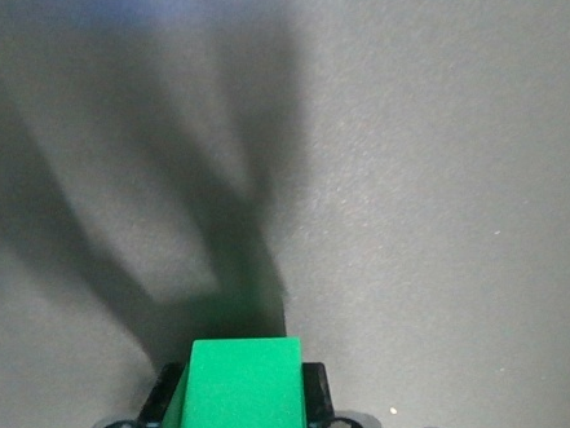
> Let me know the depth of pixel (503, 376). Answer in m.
0.209m
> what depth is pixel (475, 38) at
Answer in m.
0.130m
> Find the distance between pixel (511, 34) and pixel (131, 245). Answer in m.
0.118m
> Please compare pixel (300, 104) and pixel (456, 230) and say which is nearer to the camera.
pixel (300, 104)
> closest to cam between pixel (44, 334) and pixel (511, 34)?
pixel (511, 34)
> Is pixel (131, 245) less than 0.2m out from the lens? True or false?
true
